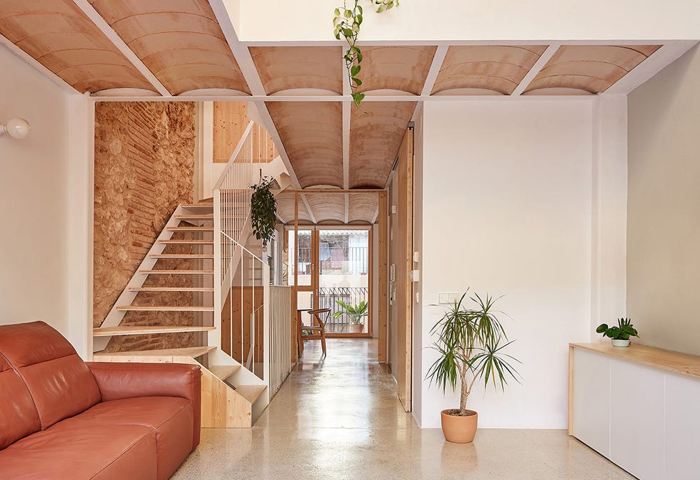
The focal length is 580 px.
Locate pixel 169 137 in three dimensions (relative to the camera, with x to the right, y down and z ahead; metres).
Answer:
(-2.25, -1.27, 7.23)

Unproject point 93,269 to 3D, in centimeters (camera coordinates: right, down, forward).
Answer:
(-209, 24, 472)

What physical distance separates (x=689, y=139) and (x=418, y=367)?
100 inches

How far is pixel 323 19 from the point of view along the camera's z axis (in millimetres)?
3400

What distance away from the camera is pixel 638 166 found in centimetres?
425

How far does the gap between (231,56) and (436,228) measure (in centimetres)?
200

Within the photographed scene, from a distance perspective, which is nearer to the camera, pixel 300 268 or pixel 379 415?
pixel 379 415

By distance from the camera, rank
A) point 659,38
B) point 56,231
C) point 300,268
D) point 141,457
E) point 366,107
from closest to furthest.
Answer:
point 141,457
point 659,38
point 56,231
point 366,107
point 300,268

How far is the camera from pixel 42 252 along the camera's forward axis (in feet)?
12.7

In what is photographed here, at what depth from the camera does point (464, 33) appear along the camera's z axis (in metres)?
3.39

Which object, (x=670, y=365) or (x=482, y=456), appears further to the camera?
(x=482, y=456)

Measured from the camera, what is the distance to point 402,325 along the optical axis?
562 centimetres

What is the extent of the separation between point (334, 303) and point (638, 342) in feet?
30.2

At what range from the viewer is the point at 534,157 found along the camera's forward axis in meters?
4.61

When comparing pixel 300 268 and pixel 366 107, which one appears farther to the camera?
pixel 300 268

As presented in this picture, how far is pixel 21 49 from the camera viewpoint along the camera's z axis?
11.5 ft

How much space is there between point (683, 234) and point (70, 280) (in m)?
4.18

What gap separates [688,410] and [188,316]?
5.95 m

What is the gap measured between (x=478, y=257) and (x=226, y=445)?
7.72 feet

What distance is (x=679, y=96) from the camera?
371 cm

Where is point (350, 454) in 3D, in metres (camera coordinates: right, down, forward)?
(0.00, 1.45, 3.91)

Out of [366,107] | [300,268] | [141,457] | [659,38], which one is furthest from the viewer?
[300,268]

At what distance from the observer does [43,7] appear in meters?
2.99
